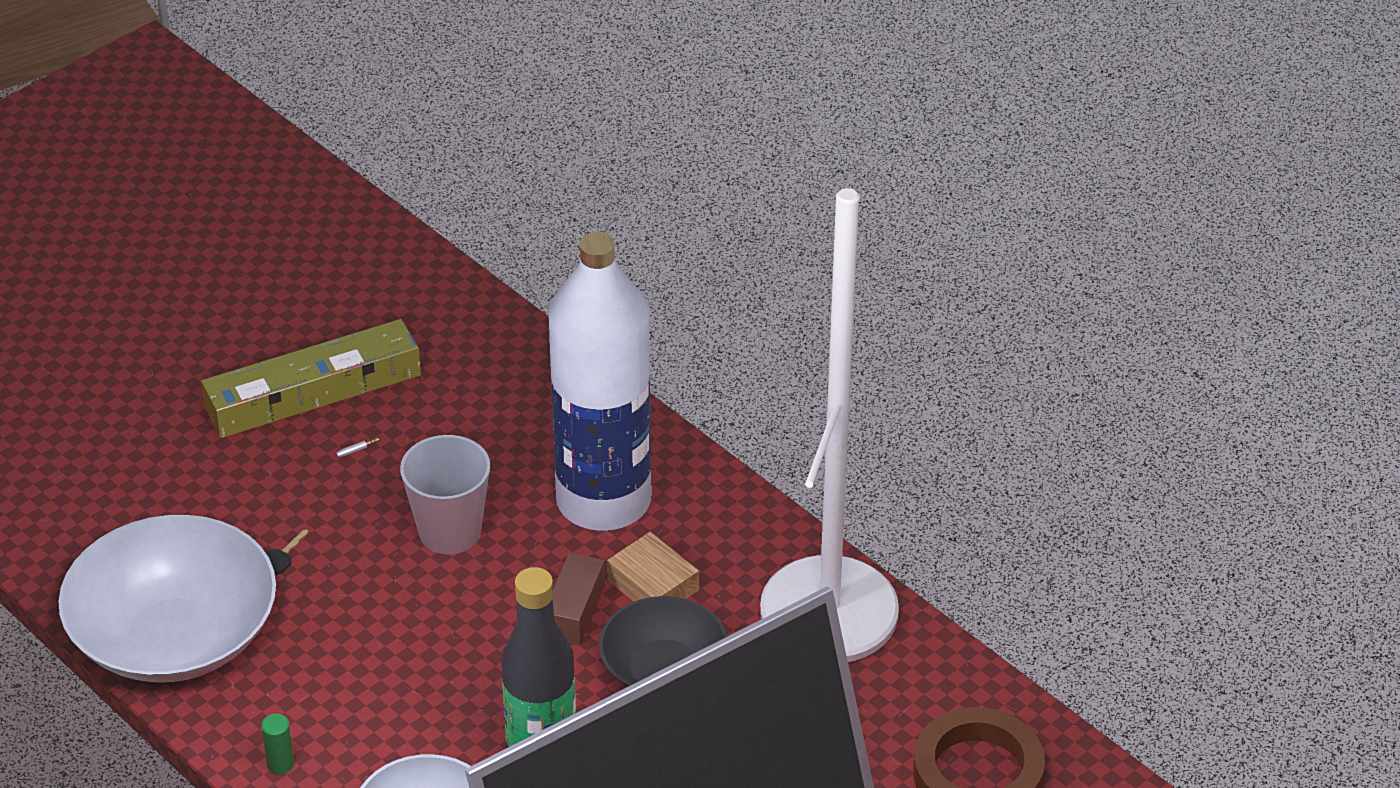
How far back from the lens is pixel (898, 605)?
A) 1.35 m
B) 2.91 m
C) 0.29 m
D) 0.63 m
B
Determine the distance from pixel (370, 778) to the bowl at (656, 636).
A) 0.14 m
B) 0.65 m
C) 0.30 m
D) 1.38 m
C
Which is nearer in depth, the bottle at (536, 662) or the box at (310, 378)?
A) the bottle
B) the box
A
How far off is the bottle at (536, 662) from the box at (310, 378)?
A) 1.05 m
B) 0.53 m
B
